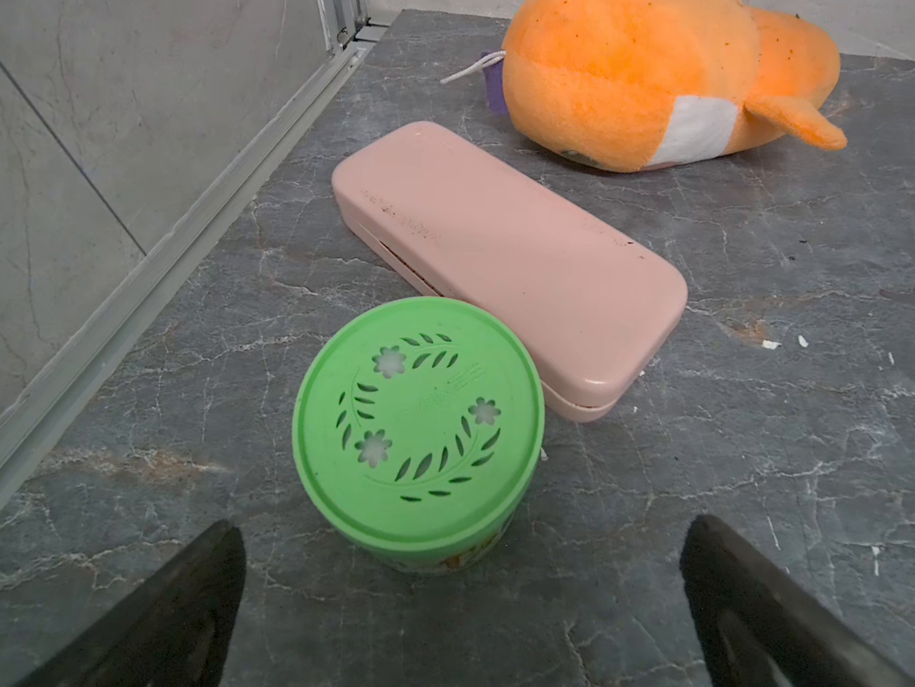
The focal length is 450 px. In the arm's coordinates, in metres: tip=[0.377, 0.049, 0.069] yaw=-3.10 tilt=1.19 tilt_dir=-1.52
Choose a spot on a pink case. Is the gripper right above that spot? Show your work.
Pink case: at (484, 240)
Spot straight below the gripper: (467, 604)
Gap right in the picture ≈ 0.010 m
Gap up in the picture ≈ 0.121 m
Picture right, in the arm's axes = (cos(yaw), sin(yaw)) = (cos(-3.10), sin(-3.10)) = (-0.999, -0.042)
Picture up, in the arm's axes = (-sin(yaw), cos(yaw)) = (0.042, -0.999)
Move = gap right * picture right + gap up * picture up = 0.010 * (-0.999, -0.042) + 0.121 * (0.042, -0.999) = (-0.005, -0.121) m
New position = tip + move = (0.377, 0.049) + (-0.005, -0.121) = (0.372, -0.072) m
Distance to move = sqrt((-0.005)^2 + (-0.121)^2) = 0.121 m
Lined up (within 0.02 m)? 0.121 >= 0.02, so no
